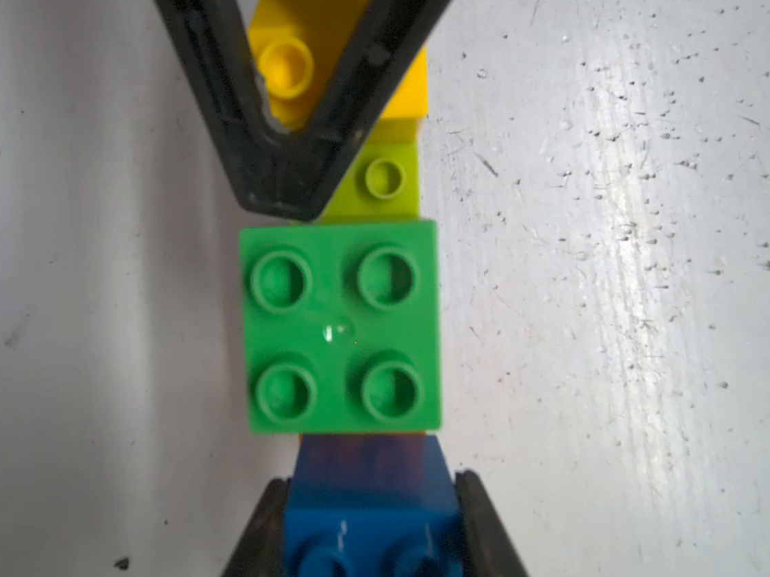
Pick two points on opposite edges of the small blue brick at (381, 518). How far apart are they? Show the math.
Actual span ≈ 2.8 cm
Edges: (285, 517), (460, 519)
Apparent span = √((460 - 285)² + (519 - 517)²) = 175 px
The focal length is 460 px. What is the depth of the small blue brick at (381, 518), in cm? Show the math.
Depth = focal length × actual span / apparent span = 460 × 2.8 / 175 = 7.4 cm
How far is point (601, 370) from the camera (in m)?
0.164
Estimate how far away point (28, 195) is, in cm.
17.9
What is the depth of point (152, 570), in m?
0.170
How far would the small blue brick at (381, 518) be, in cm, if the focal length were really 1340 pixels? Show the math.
Depth = focal length × actual span / apparent span = 1340 × 2.8 / 175 = 21.4 cm
